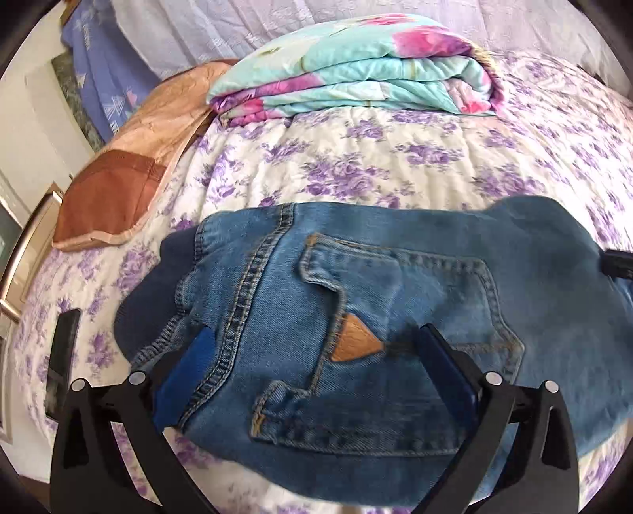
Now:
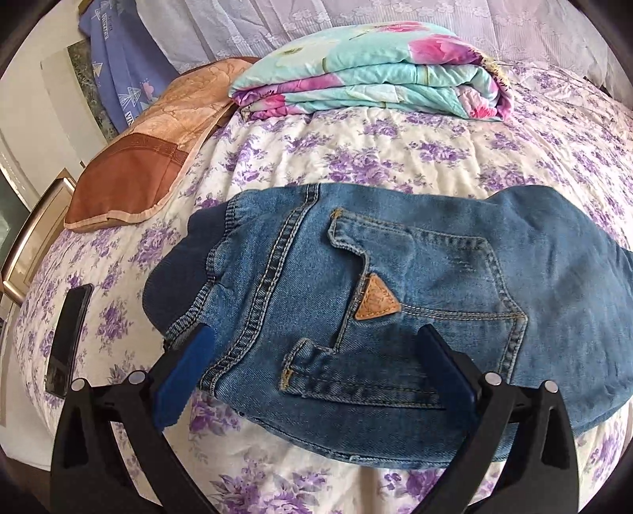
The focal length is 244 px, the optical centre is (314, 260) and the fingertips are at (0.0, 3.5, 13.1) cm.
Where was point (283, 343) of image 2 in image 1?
[255, 385]
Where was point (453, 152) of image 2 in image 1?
[444, 154]
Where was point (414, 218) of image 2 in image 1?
[401, 238]
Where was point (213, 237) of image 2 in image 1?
[182, 266]
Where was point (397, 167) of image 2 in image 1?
[382, 173]
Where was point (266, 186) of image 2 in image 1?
[241, 203]
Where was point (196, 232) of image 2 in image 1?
[167, 260]
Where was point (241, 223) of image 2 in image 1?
[209, 251]
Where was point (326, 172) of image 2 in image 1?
[304, 184]
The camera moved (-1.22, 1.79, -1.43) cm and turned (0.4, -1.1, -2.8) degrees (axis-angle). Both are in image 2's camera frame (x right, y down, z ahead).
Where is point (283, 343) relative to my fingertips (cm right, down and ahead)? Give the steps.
In image 1: (255, 385)
Lens distortion: too large to triangulate
Estimated depth ≈ 10.5 cm
Right of the camera ≈ -1.4 cm
Down from the camera ≈ 3.8 cm
Offset = (right, down, depth) - fingertips = (-1.4, 3.8, 10.5) - (0.0, 3.5, 13.1) = (-1.4, 0.3, -2.6) cm
Between the fingers? maybe
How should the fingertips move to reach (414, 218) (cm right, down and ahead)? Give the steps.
In image 1: (401, 238)
Lens distortion: too large to triangulate
Estimated depth ≈ 14.5 cm
Right of the camera ≈ 6.4 cm
Down from the camera ≈ -2.7 cm
Offset = (right, down, depth) - fingertips = (6.4, -2.7, 14.5) - (0.0, 3.5, 13.1) = (6.4, -6.2, 1.4) cm
Between the fingers? no
